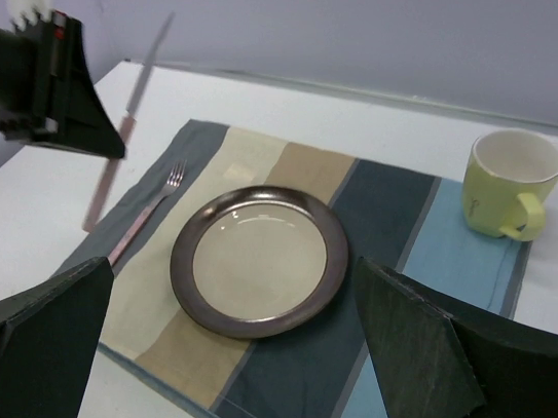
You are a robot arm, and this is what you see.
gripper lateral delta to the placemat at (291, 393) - 2.5 inches to the right
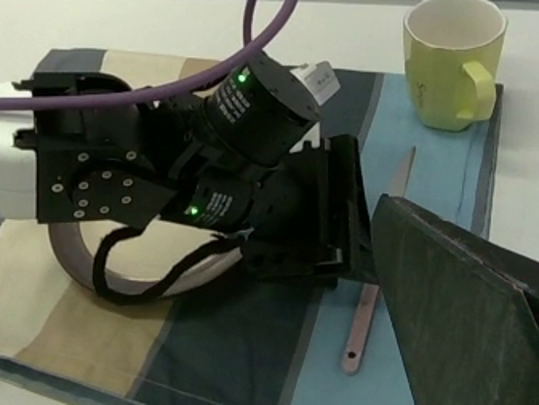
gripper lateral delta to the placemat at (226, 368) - 1.4 inches to the right
